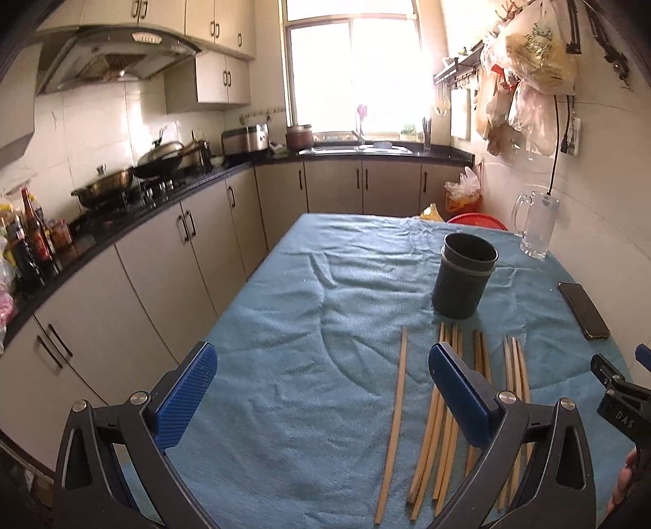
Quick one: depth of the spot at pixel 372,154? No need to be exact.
139 cm

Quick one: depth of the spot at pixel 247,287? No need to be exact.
41 cm

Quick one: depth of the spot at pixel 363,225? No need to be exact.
61 cm

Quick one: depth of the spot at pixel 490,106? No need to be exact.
71 cm

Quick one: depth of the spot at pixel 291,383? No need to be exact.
26 cm

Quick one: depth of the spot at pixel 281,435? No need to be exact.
20 cm

